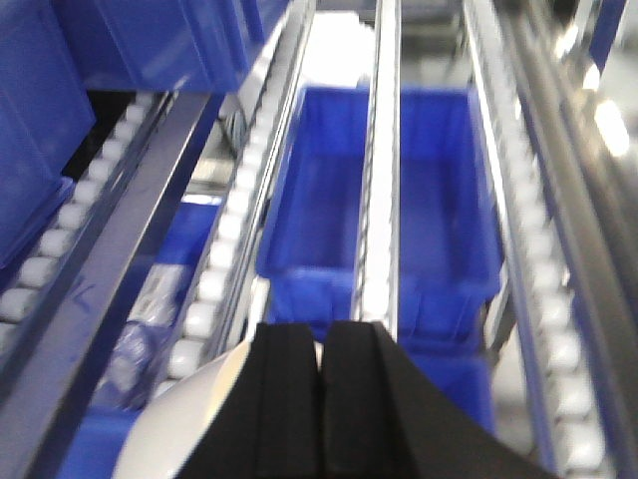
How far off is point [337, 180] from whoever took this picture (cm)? The camera is 102.7 cm from point [337, 180].
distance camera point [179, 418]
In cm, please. Approximately 28.9 cm.
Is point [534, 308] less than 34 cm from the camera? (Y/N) N
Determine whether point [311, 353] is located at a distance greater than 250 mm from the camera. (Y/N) N
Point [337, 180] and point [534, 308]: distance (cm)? Looks like 63.0 cm.
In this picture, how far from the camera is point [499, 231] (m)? Roughly 0.531 m.
